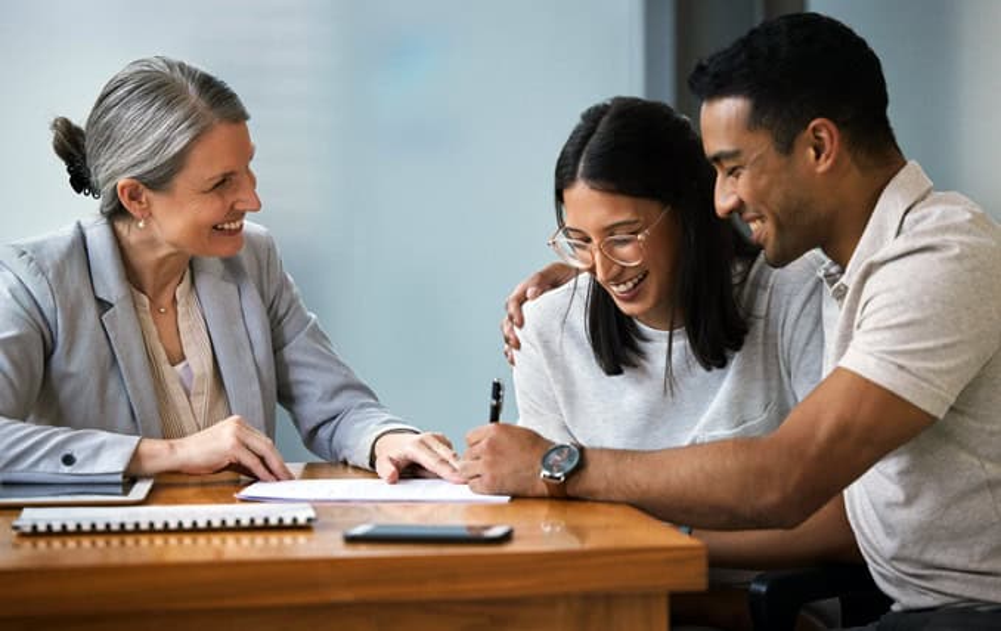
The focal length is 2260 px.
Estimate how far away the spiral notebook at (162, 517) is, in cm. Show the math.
Edges: (13, 521), (315, 515)
Physical span across the line of sight ≈ 30.2 cm
Span in the image = sqrt((315 - 13)^2 + (521 - 515)^2) = 302 px
Depth = focal length * physical span / span in the image = 2260 * 30.2 / 302 = 226.0 cm
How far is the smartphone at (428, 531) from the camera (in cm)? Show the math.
Edges: (343, 533), (513, 533)
Physical span across the line of sight ≈ 16.3 cm
Span in the image = 513 - 343 = 170 px
Depth = focal length * physical span / span in the image = 2260 * 16.3 / 170 = 216.7 cm
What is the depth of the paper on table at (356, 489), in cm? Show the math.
Edges: (235, 494), (506, 496)
Physical span across the line of sight ≈ 30.2 cm
Span in the image = sqrt((506 - 235)^2 + (496 - 494)^2) = 271 px
Depth = focal length * physical span / span in the image = 2260 * 30.2 / 271 = 251.9 cm
